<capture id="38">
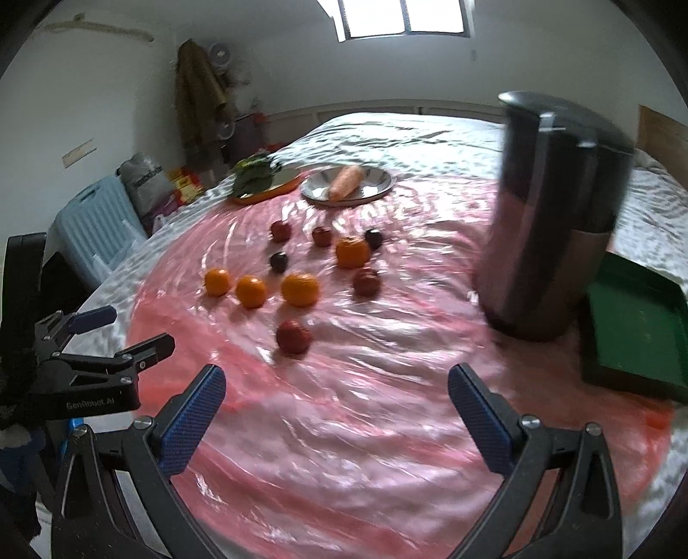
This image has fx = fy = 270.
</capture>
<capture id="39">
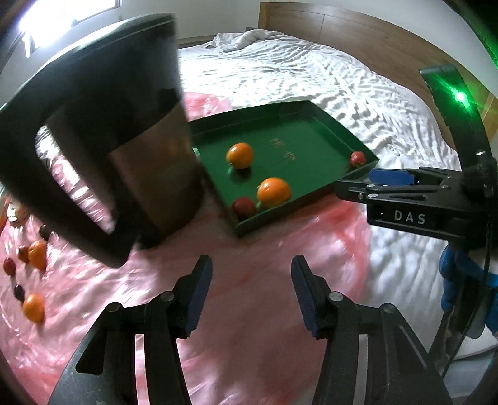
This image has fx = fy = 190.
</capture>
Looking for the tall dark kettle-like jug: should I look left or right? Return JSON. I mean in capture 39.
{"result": "left"}
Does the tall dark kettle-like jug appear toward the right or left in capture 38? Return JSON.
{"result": "right"}
